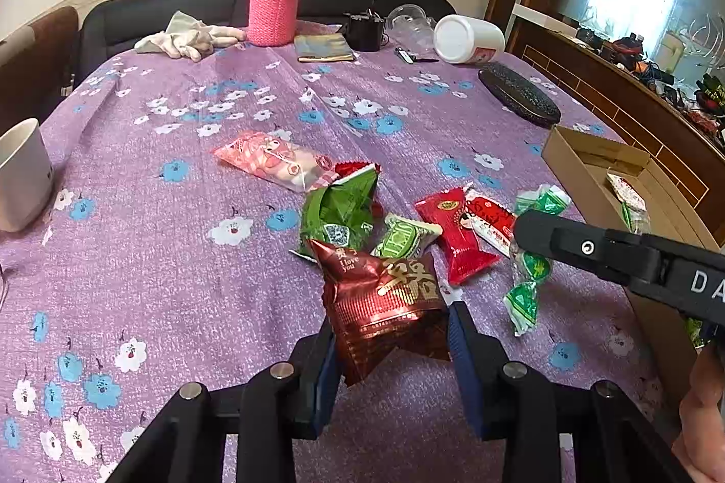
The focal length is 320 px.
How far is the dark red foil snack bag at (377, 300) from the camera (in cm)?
11.0
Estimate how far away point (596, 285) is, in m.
0.197
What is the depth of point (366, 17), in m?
0.424
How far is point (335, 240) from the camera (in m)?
0.149
